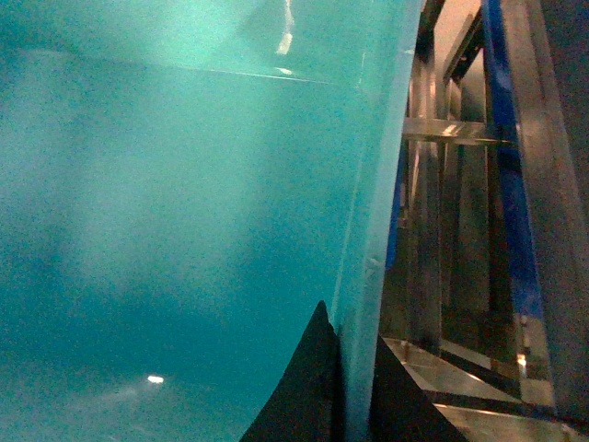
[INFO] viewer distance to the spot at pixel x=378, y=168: 0.072 m
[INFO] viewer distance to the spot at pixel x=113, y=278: 0.184 m
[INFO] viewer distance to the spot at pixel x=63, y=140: 0.203 m
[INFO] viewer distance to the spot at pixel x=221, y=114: 0.199 m
